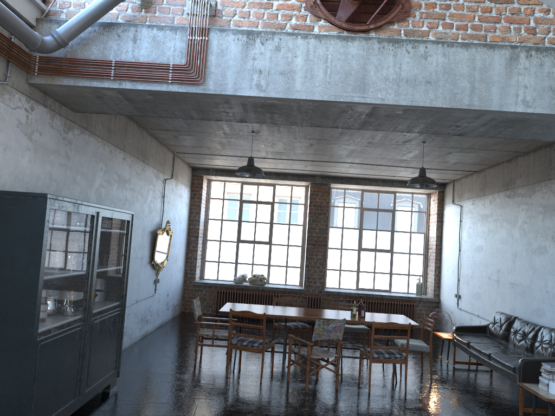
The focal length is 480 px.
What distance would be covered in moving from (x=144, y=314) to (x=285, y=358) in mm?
2970

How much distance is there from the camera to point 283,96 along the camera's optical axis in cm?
471

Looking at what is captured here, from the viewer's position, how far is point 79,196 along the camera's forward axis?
243 inches

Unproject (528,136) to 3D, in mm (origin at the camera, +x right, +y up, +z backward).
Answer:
(2912, 826, -5571)

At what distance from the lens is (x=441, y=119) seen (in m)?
5.10

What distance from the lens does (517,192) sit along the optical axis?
8.74 metres

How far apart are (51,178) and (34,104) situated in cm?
86

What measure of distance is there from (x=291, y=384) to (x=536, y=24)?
212 inches

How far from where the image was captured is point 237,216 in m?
13.8

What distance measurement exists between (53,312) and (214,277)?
9275 mm

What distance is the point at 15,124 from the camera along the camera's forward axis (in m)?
4.64

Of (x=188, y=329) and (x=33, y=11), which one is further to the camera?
(x=188, y=329)

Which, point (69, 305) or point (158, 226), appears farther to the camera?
point (158, 226)

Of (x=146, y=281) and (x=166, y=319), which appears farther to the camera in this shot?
(x=166, y=319)

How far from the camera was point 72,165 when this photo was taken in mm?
5894

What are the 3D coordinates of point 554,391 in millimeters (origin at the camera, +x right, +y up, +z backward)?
(3235, -2151, -5620)

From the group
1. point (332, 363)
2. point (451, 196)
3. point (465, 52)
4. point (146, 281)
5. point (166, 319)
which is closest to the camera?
point (465, 52)

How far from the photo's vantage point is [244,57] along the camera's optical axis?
475 cm

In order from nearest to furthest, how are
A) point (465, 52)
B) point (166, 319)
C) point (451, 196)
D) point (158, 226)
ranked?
point (465, 52) < point (158, 226) < point (166, 319) < point (451, 196)

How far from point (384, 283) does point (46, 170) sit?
10.3m

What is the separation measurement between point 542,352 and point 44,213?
6.61 metres

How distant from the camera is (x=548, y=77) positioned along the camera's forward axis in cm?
468

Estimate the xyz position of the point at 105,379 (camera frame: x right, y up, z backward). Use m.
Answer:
(-2.10, -2.09, -5.86)
